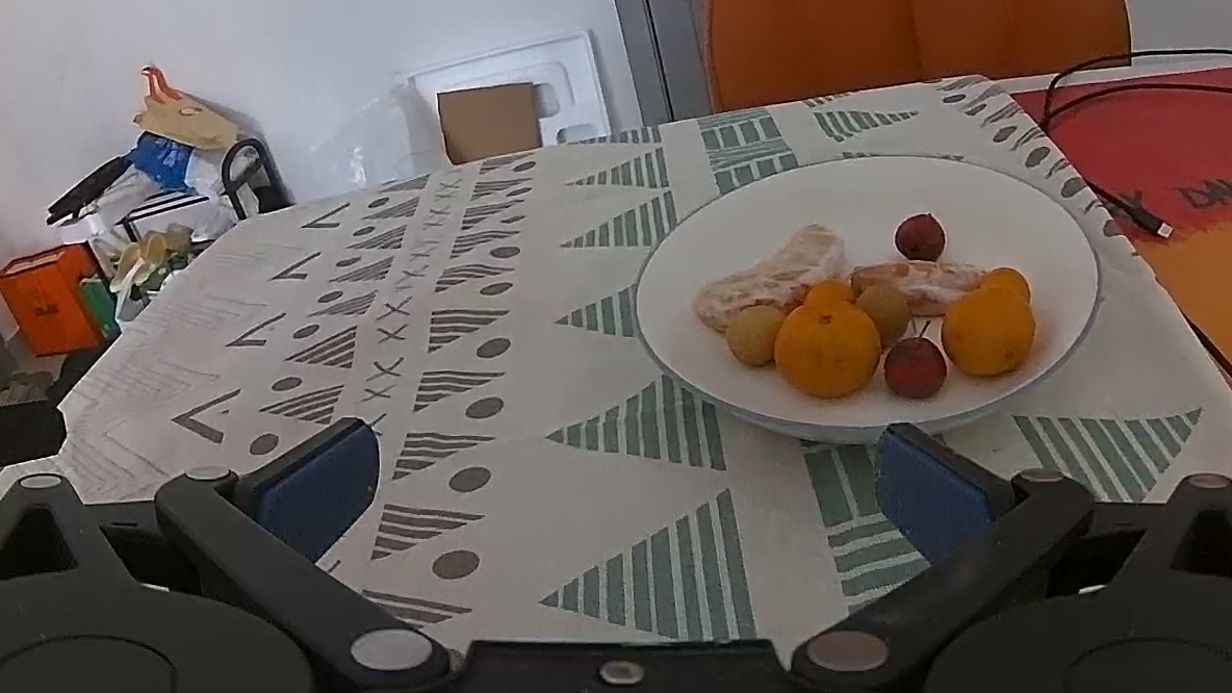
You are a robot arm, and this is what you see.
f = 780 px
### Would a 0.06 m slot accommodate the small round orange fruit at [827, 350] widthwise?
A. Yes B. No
A

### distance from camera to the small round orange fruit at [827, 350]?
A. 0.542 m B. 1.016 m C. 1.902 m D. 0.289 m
D

